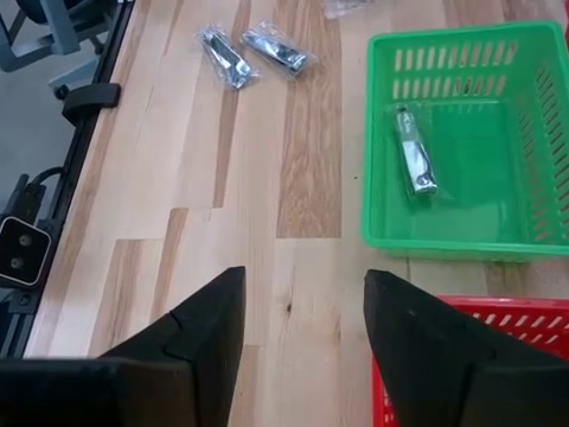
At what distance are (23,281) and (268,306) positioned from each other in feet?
0.61

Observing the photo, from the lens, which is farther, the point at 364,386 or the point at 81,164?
the point at 81,164

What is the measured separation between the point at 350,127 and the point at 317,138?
0.03 metres

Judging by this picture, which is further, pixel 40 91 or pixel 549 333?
pixel 40 91

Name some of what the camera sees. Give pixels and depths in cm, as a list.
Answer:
- silver tube (414,150): 27.1 cm

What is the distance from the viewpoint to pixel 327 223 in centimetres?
27.5

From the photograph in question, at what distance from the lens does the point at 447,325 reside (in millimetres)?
72

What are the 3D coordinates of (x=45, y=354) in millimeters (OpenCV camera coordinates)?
(-175, 103, 271)

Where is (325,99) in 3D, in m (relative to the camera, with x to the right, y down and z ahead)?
(0.034, -0.095, 0.321)

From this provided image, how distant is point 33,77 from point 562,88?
2.12 meters

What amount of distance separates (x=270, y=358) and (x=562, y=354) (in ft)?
0.53

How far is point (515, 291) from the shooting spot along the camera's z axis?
0.767ft

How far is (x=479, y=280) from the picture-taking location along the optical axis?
0.788 ft

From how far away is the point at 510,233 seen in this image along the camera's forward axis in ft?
0.81

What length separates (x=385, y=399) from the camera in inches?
7.13

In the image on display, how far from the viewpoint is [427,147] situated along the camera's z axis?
281 millimetres

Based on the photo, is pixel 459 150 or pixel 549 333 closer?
pixel 549 333

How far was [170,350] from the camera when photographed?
60 mm
